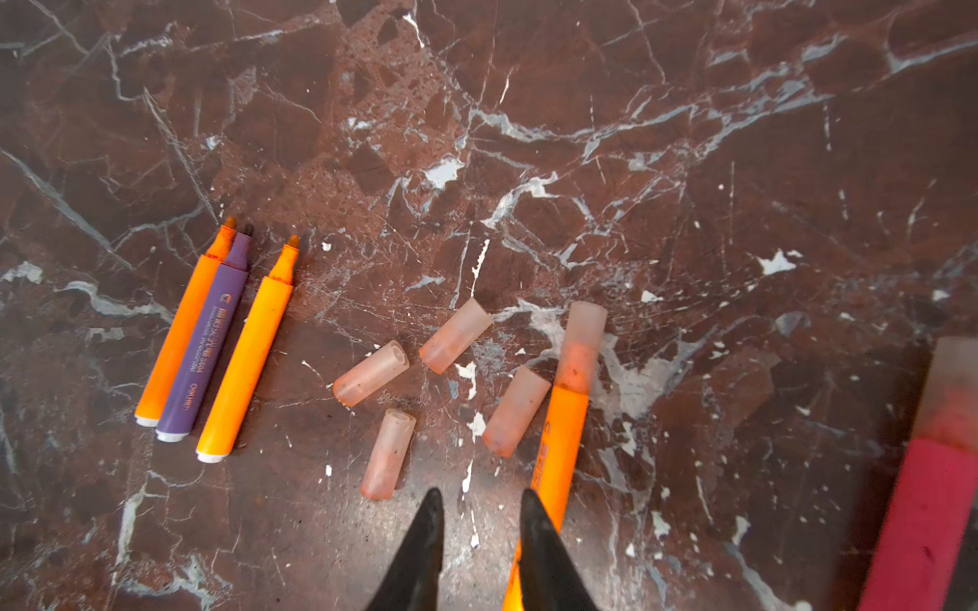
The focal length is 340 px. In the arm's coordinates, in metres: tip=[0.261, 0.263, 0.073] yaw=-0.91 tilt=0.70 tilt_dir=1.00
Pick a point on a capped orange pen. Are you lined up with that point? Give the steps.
Capped orange pen: at (568, 423)
Where the gripper would land if lowered straight down: (509, 456)
Offset right in the image ≈ 0.026 m
Offset up in the image ≈ 0.014 m
Image right, in the arm's axes = (cos(yaw), sin(yaw)) = (cos(-0.91), sin(-0.91)) = (0.614, -0.790)
Image up, in the arm's axes = (-sin(yaw), cos(yaw)) = (0.790, 0.614)
Move = offset right · image right + offset up · image up = 0.026 · (0.614, -0.790) + 0.014 · (0.790, 0.614) = (0.027, -0.012) m
Target = tip + move = (0.261, 0.263) + (0.027, -0.012) = (0.288, 0.251) m
Length of the move = √(0.027² + (-0.012)²) = 0.030 m
Lined up (within 0.02 m)? 0.030 ≥ 0.02, so no
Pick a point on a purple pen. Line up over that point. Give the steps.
Purple pen: at (207, 339)
Where the gripper would land if lowered straight down: (509, 456)
Offset right in the image ≈ -0.171 m
Offset up in the image ≈ 0.053 m
Image right, in the arm's axes = (cos(yaw), sin(yaw)) = (cos(-0.91), sin(-0.91)) = (0.614, -0.790)
Image up, in the arm's axes = (-sin(yaw), cos(yaw)) = (0.790, 0.614)
Move = offset right · image right + offset up · image up = -0.171 · (0.614, -0.790) + 0.053 · (0.790, 0.614) = (-0.063, 0.168) m
Target = tip + move = (0.261, 0.263) + (-0.063, 0.168) = (0.198, 0.431) m
Length of the move = √((-0.063)² + 0.168²) = 0.179 m
Lined up already (within 0.02 m)? 0.179 ≥ 0.02, so no
